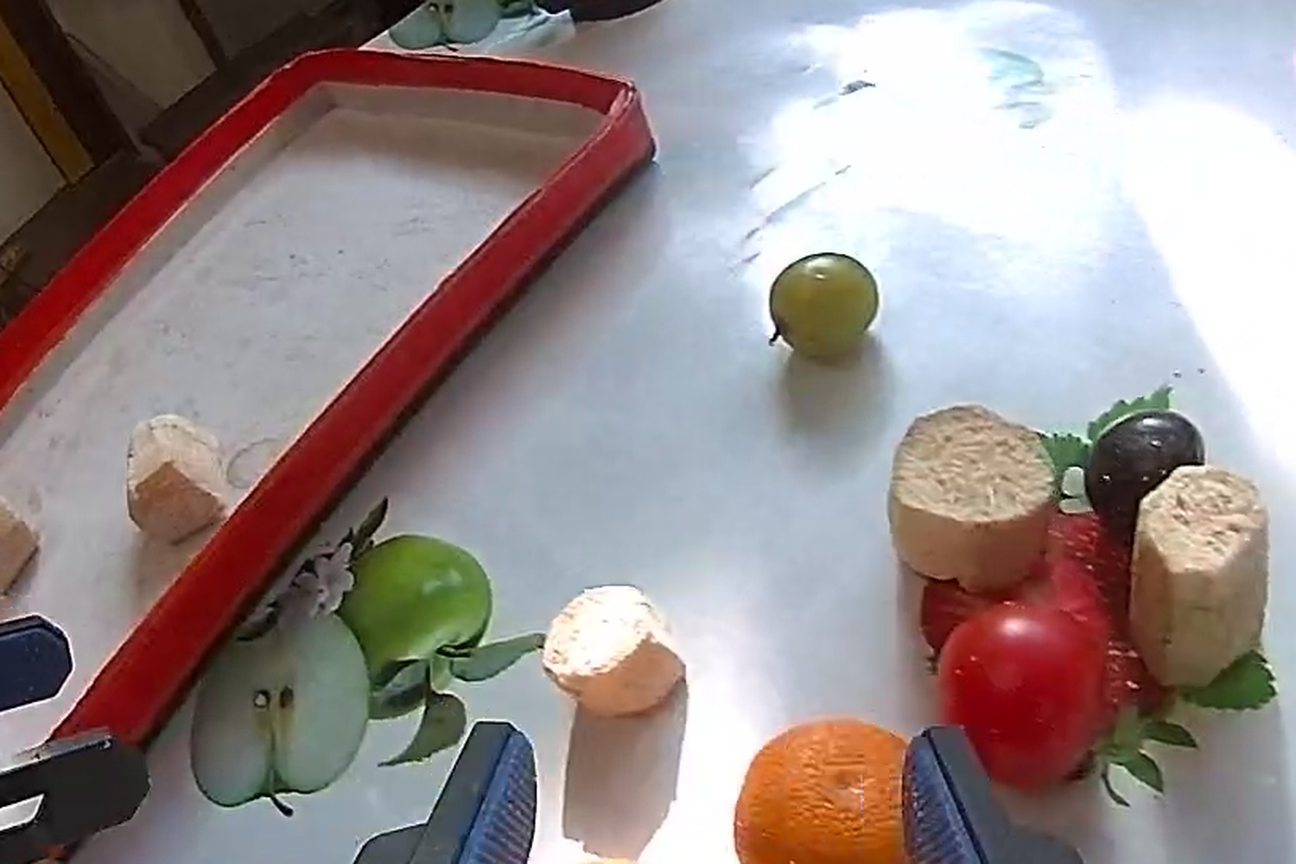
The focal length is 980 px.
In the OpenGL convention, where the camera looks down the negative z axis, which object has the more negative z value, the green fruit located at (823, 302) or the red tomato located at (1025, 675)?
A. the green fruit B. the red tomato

A. the green fruit

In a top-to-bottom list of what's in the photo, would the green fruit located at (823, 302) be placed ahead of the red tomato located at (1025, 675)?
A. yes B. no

A. yes

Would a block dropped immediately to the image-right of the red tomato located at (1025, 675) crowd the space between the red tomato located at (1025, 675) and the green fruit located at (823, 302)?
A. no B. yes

A. no

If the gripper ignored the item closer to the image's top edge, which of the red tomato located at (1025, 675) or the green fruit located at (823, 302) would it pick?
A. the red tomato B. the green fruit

A. the red tomato

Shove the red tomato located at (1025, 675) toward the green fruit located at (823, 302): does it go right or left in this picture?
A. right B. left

B. left

